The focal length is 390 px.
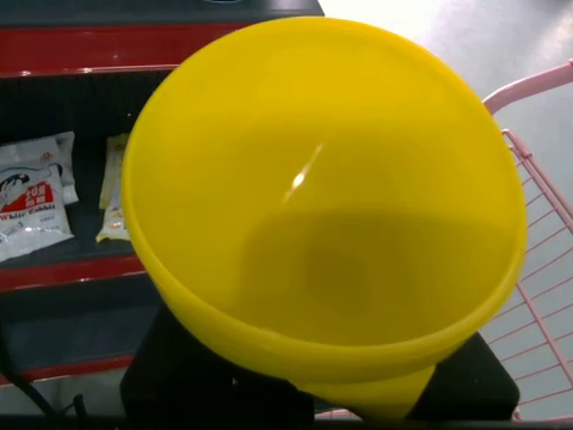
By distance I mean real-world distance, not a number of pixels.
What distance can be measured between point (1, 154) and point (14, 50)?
1.408ft

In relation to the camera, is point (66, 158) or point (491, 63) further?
point (491, 63)

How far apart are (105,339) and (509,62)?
7.355ft

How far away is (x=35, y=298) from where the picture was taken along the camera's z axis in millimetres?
945

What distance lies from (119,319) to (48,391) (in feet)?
0.856

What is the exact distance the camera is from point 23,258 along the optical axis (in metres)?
0.614

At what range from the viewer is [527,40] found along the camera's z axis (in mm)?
2196

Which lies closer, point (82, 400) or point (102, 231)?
point (102, 231)

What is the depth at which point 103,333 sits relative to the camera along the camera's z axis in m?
0.915

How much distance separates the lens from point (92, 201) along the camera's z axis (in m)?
0.688

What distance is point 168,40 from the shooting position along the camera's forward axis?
0.347m

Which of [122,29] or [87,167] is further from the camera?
[87,167]

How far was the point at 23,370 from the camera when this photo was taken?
877 mm

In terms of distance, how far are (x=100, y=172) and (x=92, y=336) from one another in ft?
1.407

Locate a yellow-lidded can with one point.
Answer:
(325,204)

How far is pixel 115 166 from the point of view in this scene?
0.709m

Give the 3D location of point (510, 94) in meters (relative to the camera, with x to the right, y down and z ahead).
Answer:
(0.288, -0.156, 0.527)

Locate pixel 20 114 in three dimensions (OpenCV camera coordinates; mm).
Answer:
(-491, -187, 694)
